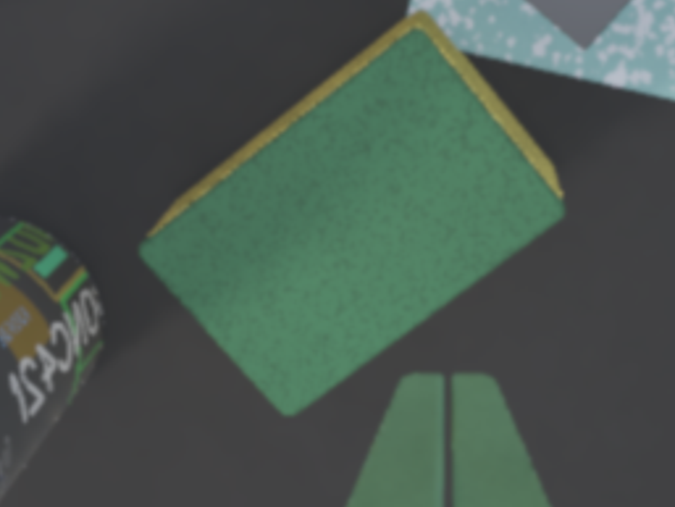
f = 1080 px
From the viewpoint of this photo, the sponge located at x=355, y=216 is 28.4 centimeters away.
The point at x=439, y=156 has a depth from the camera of 27.5 centimeters.
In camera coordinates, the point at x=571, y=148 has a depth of 31.1 centimeters.
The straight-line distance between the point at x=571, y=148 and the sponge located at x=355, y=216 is 7.2 centimeters.
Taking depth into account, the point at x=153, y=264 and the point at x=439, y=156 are 8.2 centimeters apart.
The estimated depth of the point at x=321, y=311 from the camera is 29.4 centimeters.
